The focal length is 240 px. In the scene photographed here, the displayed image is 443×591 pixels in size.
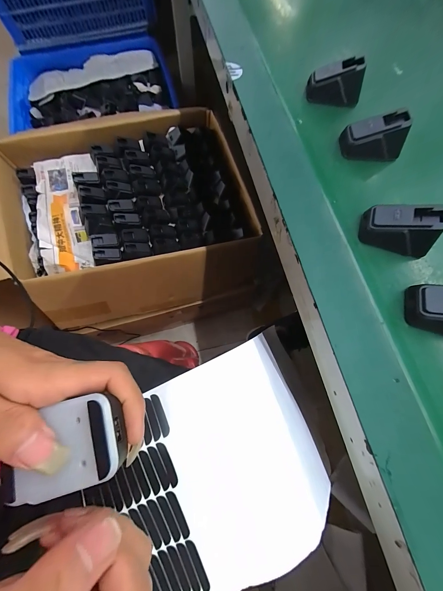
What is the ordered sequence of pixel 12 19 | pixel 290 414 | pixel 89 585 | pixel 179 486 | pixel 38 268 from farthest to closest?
1. pixel 12 19
2. pixel 38 268
3. pixel 290 414
4. pixel 179 486
5. pixel 89 585

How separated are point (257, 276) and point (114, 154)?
20.73 inches

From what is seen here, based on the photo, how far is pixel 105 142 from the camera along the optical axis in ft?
2.17

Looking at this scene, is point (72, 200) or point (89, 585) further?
point (72, 200)

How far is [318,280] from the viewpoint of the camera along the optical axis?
0.795 ft

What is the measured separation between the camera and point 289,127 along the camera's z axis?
0.31 m

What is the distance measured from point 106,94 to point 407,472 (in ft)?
4.52

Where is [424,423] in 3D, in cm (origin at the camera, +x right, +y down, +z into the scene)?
(16.6, 10.4, 20.2)

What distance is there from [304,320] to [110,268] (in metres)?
0.47

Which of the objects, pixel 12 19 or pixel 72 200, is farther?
pixel 12 19

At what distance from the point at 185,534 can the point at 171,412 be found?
0.10m

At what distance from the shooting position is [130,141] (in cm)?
68.0

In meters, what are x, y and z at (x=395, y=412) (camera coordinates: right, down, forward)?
(0.146, 0.098, 0.207)

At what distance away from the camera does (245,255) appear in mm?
670

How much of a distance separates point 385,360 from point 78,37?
160.5 centimetres

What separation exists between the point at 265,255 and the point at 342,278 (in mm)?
449

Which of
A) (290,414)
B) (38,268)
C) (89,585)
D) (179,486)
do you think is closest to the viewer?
(89,585)

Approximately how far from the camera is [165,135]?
26.36 inches

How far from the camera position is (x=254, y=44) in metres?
0.35

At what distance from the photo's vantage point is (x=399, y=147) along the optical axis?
286 mm

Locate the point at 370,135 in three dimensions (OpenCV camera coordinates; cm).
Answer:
(16.9, -18.2, 27.4)

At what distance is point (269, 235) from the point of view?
61.6cm

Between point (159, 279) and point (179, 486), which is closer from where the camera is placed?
point (179, 486)
